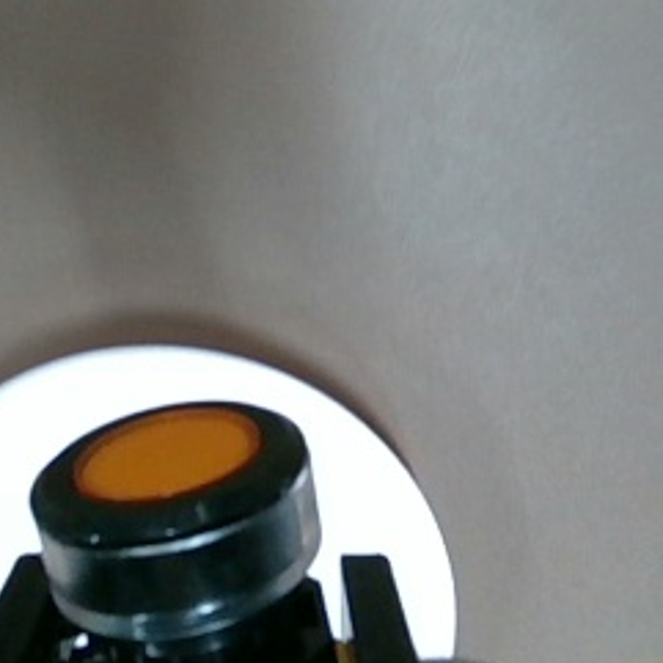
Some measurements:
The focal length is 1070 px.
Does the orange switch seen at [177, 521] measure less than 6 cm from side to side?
Yes.
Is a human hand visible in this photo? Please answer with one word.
No
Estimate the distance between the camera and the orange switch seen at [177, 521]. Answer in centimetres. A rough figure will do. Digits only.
12
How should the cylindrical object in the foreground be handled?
It should be gripped gently by its sides, without pressing on its top face.
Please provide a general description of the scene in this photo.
A dark cylindrical object with an orange circular area on its top and a clear, shiny band around its side is seen in the lower left. Behind it is a bright white round shape, set against a plain greyish-brown surface. Black parts, likely belonging to the gripper, are visible along the bottom edge.
